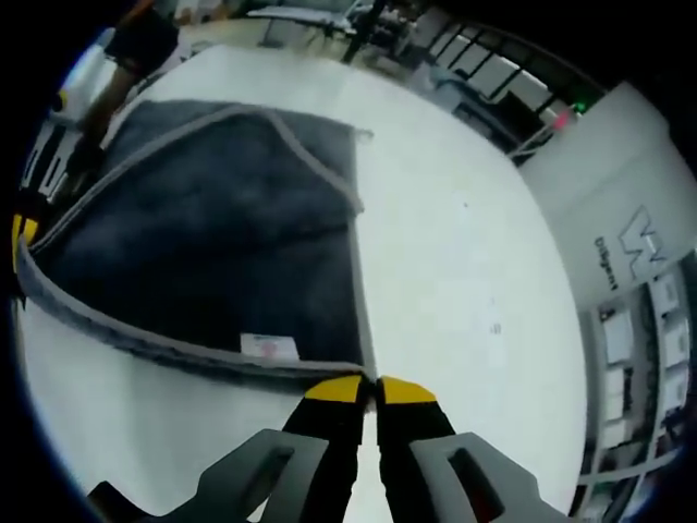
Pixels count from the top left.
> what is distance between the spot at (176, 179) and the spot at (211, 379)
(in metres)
Looks like 0.171 m.
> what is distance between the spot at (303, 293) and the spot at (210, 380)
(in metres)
Looks like 0.090 m.
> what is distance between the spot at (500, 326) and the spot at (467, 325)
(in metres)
Looks like 0.074 m.
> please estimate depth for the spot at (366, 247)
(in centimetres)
Roughly 21.9 cm.
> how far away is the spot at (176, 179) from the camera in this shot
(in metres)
About 0.145 m.
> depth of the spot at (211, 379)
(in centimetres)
It's about 11.3 cm away.
